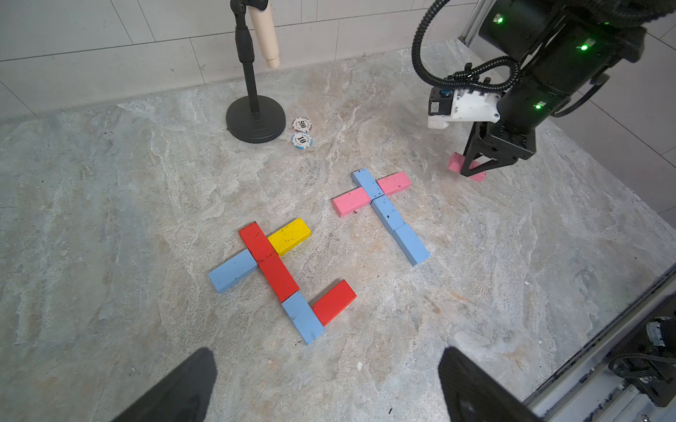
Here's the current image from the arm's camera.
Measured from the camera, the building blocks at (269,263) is 13.2 inches away.
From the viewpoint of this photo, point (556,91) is 11.1 inches away.
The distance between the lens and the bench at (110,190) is 14.8 inches.
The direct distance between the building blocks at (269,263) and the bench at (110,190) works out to 11.3 inches.
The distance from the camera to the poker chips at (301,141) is 18.0 inches.
